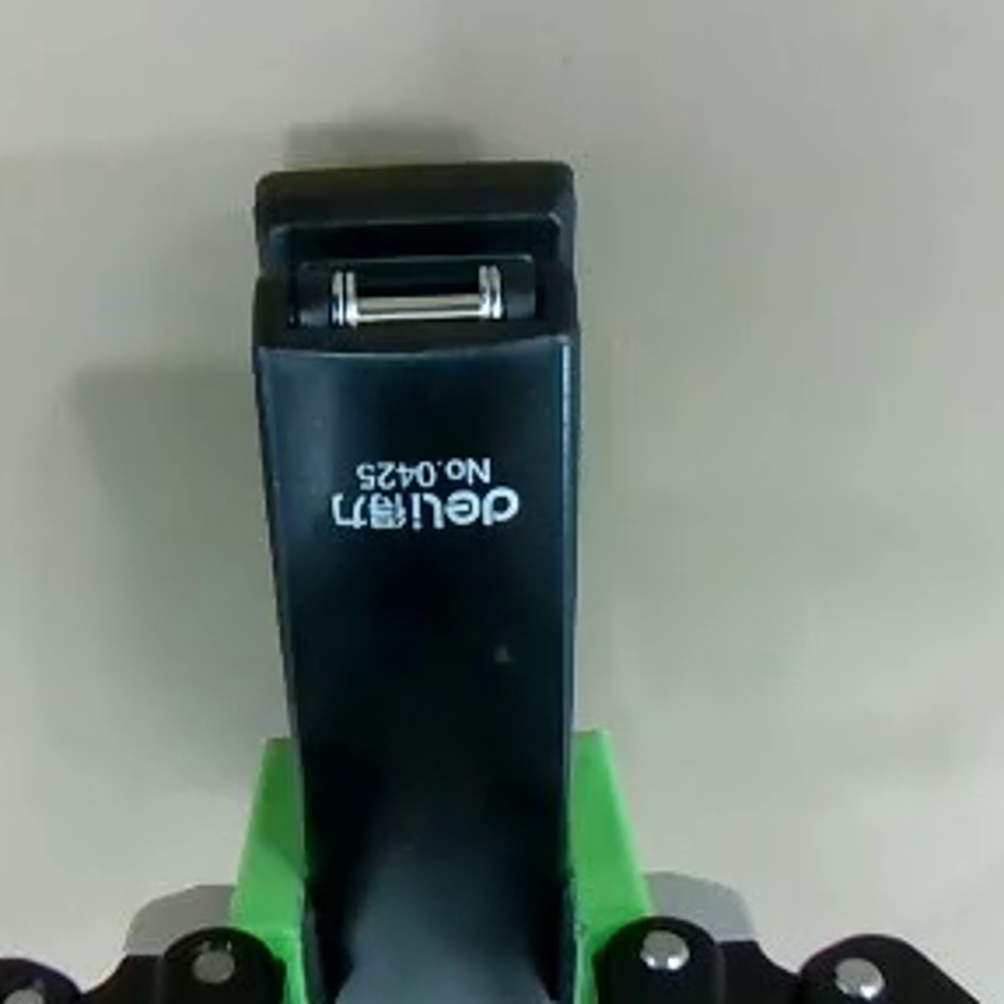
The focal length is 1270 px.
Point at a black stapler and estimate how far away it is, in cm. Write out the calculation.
Position in the image: (425, 641)
Edge pixels: (283, 646), (573, 644)
Apparent size = sqrt((573 - 283)^2 + (646 - 644)^2) = 290 px
Actual size: about 2.7 cm
Depth = focal length * actual size / apparent size = 1270 * 2.7 / 290 = 11.8 cm
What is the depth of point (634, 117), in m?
0.133
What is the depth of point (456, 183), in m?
0.108
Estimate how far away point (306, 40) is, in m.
0.128
